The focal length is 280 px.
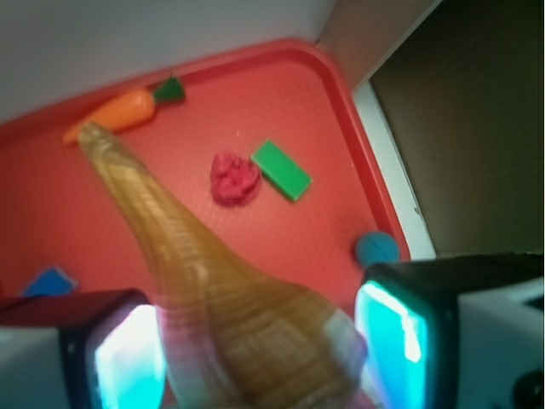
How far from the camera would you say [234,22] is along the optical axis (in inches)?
9.51

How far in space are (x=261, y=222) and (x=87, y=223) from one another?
0.549 feet

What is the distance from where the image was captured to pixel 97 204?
0.263 m

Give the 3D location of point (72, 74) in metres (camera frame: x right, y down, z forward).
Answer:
(-0.161, -0.116, 0.230)

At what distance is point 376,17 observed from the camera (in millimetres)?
220

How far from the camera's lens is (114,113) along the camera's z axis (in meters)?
0.254

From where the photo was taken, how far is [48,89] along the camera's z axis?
23.3 centimetres

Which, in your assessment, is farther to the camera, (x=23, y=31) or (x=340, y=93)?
(x=340, y=93)

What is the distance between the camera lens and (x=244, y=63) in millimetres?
281

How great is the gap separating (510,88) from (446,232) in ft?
0.508

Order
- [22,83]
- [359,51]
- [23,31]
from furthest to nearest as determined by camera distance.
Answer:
[359,51], [22,83], [23,31]

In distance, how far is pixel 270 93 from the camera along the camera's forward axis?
290mm

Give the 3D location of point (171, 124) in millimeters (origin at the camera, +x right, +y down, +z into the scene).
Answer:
(-87, -83, 276)

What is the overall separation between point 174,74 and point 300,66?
13.1cm

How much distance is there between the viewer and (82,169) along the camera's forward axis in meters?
0.263

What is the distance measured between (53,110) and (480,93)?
14.60 inches

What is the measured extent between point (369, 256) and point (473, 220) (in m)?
0.106

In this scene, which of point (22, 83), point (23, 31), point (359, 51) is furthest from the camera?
point (359, 51)

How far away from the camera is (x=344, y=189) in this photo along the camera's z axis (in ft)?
0.952

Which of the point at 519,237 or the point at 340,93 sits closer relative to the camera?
the point at 519,237

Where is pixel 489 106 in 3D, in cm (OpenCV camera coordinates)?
(17.9, -8.0, 20.2)

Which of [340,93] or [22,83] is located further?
[340,93]

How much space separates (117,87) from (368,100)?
10.22 inches
